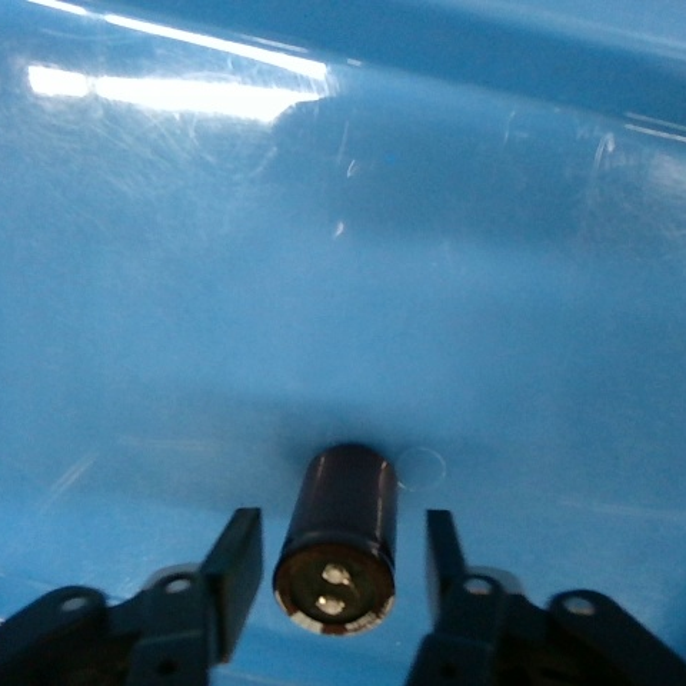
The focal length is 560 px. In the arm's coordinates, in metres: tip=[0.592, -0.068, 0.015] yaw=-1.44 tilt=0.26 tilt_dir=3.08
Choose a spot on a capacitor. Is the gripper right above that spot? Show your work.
Capacitor: at (339, 528)
Going straight down, the gripper lands at: (341, 558)
Gap right in the image: about 0.003 m
Gap up in the image: about 0.029 m
Image right, in the arm's axes = (cos(yaw), sin(yaw)) = (cos(-1.44), sin(-1.44)) = (0.130, -0.991)
Image up, in the arm's axes = (-sin(yaw), cos(yaw)) = (0.991, 0.130)
Move = gap right * image right + gap up * image up = 0.003 * (0.130, -0.991) + 0.029 * (0.991, 0.130) = (0.029, 0.001) m
New position = tip + move = (0.592, -0.068) + (0.029, 0.001) = (0.621, -0.067) m
Distance to move = sqrt(0.029^2 + 0.001^2) = 0.029 m
Lined up (within 0.02 m)? 0.029 >= 0.02, so no
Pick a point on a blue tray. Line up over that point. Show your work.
Blue tray: at (515, 286)
Going straight down, the gripper lands at: (341, 558)
Gap right in the image: about 0.049 m
Gap up in the image: about 0.078 m
Image right, in the arm's axes = (cos(yaw), sin(yaw)) = (cos(-1.44), sin(-1.44)) = (0.130, -0.991)
Image up, in the arm's axes = (-sin(yaw), cos(yaw)) = (0.991, 0.130)
Move = gap right * image right + gap up * image up = 0.049 * (0.130, -0.991) + 0.078 * (0.991, 0.130) = (0.084, -0.038) m
New position = tip + move = (0.592, -0.068) + (0.084, -0.038) = (0.676, -0.106) m
Distance to move = sqrt(0.084^2 + (-0.038)^2) = 0.092 m
Lined up before the move (within 0.02 m)? 0.092 >= 0.02, so no
